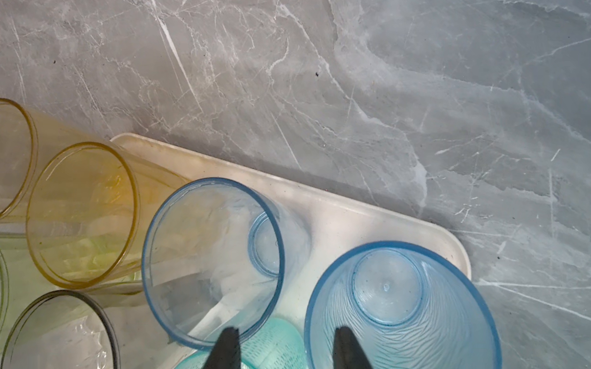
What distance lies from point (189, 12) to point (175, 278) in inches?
11.79

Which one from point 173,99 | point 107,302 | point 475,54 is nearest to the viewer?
point 107,302

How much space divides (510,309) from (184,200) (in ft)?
0.853

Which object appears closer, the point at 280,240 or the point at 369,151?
the point at 280,240

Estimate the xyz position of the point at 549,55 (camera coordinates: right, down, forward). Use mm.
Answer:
(219, -104, 274)

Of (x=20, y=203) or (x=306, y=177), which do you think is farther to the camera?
(x=306, y=177)

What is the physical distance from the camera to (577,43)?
27.0 centimetres

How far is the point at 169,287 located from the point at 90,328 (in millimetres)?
57

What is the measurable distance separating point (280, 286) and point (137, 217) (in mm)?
92

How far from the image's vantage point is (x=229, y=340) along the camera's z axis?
90 mm

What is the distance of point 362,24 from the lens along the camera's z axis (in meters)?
0.315

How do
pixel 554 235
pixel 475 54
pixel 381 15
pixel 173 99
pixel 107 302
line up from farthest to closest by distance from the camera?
pixel 173 99 → pixel 381 15 → pixel 475 54 → pixel 554 235 → pixel 107 302

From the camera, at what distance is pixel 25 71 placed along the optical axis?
1.369 feet

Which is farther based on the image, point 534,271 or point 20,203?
point 534,271

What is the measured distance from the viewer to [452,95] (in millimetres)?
289

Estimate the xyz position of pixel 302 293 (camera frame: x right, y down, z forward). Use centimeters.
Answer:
(0.6, 9.1, 29.9)

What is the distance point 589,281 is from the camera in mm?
254

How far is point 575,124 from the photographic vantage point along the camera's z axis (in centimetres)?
26.5

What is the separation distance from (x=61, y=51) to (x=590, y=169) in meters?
0.579

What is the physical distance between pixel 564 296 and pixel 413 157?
5.81 inches

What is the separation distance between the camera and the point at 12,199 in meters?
0.218

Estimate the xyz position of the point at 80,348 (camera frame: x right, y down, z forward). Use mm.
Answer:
(-134, 95, 206)

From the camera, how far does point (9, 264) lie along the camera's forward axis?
0.694 ft
